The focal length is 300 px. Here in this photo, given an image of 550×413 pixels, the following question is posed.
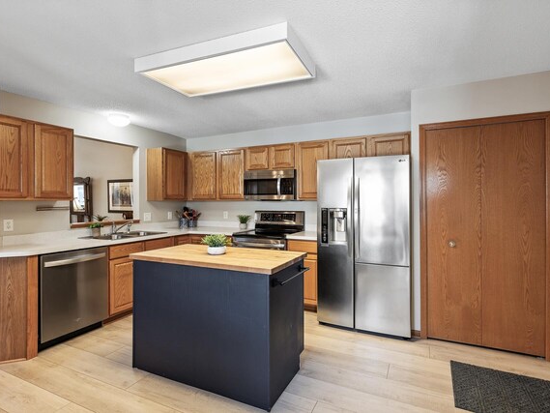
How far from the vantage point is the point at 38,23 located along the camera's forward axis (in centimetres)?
193

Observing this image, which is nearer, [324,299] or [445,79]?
[445,79]

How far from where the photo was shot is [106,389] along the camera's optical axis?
7.25ft

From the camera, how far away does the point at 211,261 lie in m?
2.07

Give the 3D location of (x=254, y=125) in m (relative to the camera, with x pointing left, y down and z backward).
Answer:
(0.29, -1.20, -4.40)

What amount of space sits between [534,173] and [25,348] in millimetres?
4717

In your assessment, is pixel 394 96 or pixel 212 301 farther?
pixel 394 96

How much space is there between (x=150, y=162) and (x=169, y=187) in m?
0.46

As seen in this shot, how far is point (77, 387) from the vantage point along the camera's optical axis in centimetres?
225

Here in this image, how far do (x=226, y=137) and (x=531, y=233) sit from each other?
418 centimetres

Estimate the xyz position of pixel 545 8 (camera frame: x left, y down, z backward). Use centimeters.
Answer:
(-160, -117, -170)

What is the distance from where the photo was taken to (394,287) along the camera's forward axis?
298 cm

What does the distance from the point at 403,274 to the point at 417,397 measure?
1143mm

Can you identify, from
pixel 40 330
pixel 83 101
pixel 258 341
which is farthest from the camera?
pixel 83 101

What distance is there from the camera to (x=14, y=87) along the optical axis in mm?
2958

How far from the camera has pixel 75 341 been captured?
3.01 meters

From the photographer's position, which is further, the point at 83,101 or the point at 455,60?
the point at 83,101

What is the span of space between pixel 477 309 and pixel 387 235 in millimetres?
1044

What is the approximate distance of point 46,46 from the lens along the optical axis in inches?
87.4

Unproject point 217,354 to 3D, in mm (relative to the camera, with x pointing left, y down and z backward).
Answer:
(402, 1033, -2094)

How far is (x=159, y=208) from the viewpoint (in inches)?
189

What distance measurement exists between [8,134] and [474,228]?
174 inches

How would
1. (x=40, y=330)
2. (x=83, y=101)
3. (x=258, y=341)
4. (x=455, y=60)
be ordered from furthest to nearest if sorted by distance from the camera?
1. (x=83, y=101)
2. (x=40, y=330)
3. (x=455, y=60)
4. (x=258, y=341)
